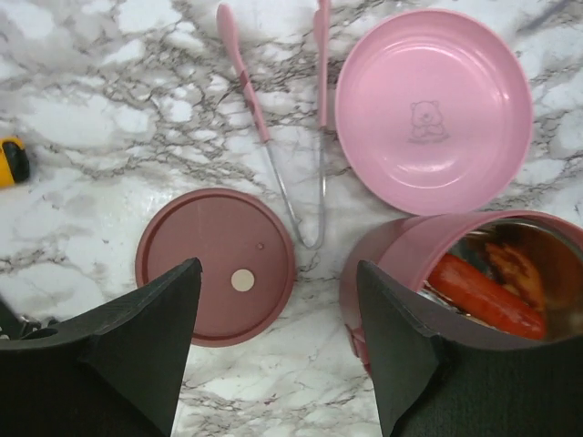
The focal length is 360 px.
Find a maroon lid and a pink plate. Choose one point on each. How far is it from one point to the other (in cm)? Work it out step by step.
Maroon lid: pixel (221, 227), depth: about 33.5 cm
Pink plate: pixel (434, 102), depth: about 36.2 cm
Offset in the image plane: about 24.6 cm
Depth offset = 36.2 - 33.5 = 2.7 cm
Distance = sqrt(offset in the image plane^2 + depth offset^2) = sqrt(24.6^2 + 2.7^2) = 24.7 cm
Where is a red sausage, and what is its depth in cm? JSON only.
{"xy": [472, 291], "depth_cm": 23.1}
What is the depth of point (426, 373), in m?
0.073
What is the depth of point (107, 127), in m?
0.330
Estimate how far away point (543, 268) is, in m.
0.243
